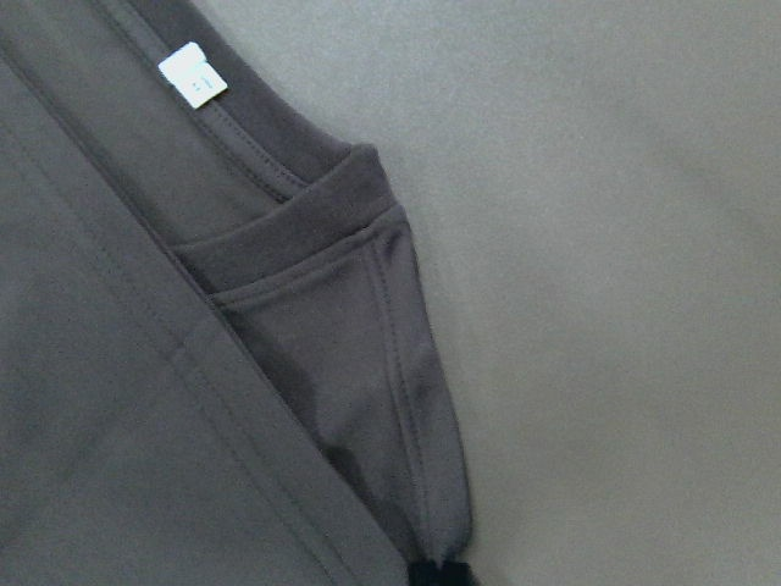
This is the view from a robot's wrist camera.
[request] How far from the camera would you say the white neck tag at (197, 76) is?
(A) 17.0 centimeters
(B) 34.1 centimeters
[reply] A
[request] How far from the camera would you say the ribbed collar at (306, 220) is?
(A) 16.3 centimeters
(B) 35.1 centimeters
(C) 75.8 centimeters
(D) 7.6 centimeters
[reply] A
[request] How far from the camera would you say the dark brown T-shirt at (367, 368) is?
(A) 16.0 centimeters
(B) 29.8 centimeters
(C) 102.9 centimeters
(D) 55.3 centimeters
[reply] A
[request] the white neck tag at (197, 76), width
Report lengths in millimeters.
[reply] 13 millimeters
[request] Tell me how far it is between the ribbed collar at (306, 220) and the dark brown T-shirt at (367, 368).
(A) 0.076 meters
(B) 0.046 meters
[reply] B
